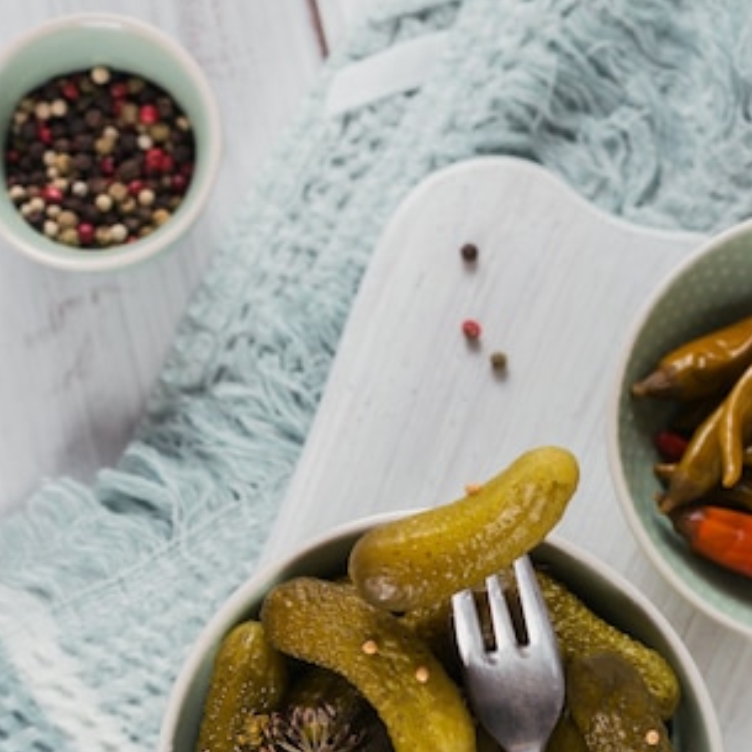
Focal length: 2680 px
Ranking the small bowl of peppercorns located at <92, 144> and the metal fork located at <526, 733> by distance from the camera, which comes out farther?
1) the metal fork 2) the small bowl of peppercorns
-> 2
